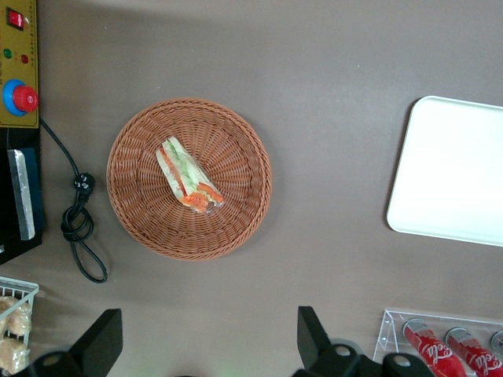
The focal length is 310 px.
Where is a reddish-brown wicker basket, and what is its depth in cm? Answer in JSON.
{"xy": [214, 133], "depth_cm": 57.0}
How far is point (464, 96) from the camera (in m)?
0.570
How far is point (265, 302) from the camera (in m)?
0.646
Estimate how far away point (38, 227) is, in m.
0.576
